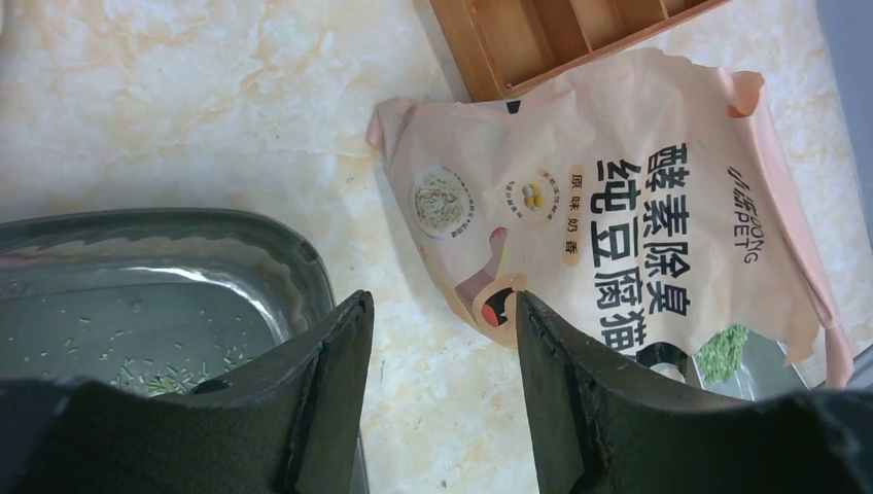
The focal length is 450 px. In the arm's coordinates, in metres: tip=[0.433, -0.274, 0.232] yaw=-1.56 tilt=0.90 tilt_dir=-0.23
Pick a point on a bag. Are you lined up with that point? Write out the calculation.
Bag: pixel (598, 192)
Going straight down, the gripper lands at: (368, 270)
Offset right in the picture ≈ 0.100 m
Offset up in the picture ≈ 0.047 m
Picture right, in the arm's axes = (cos(yaw), sin(yaw)) = (cos(-1.56), sin(-1.56)) = (0.011, -1.000)
Picture up, in the arm's axes = (-sin(yaw), cos(yaw)) = (1.000, 0.011)
Move = offset right * picture right + offset up * picture up = 0.100 * (0.011, -1.000) + 0.047 * (1.000, 0.011) = (0.048, -0.099) m
Goal = tip + move = (0.433, -0.274) + (0.048, -0.099) = (0.481, -0.373) m
Distance to move = sqrt(0.048^2 + (-0.099)^2) = 0.110 m
Lined up (within 0.02 m)? 0.110 >= 0.02, so no
